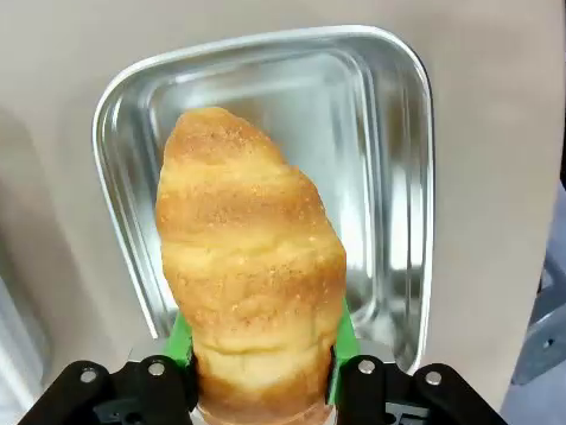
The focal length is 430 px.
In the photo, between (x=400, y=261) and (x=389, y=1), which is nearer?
(x=389, y=1)

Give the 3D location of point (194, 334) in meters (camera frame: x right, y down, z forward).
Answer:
(-0.024, 0.033, 0.112)

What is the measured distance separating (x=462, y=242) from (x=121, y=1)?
0.755 feet

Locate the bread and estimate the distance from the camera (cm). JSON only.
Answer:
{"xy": [248, 245], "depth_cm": 10.5}

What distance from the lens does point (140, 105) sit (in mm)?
177

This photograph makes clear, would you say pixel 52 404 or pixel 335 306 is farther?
pixel 335 306

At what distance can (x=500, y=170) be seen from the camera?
23.1 centimetres

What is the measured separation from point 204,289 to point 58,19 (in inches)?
6.08

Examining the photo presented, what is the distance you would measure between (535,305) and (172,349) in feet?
3.834

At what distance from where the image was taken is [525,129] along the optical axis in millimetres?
222

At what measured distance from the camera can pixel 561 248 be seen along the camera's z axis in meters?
1.339

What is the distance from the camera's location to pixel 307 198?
0.113m

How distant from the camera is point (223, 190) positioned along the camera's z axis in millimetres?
106

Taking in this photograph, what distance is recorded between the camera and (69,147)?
0.642 ft

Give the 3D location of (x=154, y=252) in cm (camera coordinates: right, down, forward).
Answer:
(-5.5, 1.8, 18.0)

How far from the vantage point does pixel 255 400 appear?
0.352 feet

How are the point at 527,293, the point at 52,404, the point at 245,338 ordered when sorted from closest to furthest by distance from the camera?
1. the point at 52,404
2. the point at 245,338
3. the point at 527,293

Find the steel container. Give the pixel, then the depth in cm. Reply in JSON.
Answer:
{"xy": [389, 138], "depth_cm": 19.0}

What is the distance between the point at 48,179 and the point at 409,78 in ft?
0.594
